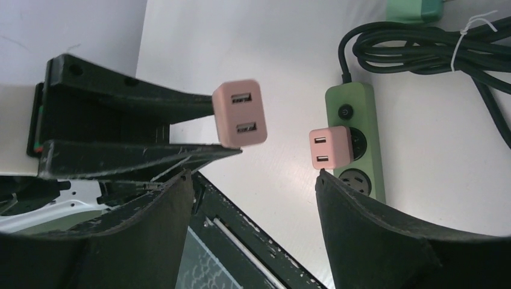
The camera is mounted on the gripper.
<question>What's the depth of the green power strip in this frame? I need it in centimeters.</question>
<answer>27.1</answer>
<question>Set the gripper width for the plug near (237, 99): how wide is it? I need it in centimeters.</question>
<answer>2.9</answer>
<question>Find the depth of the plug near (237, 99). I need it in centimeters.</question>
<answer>15.3</answer>
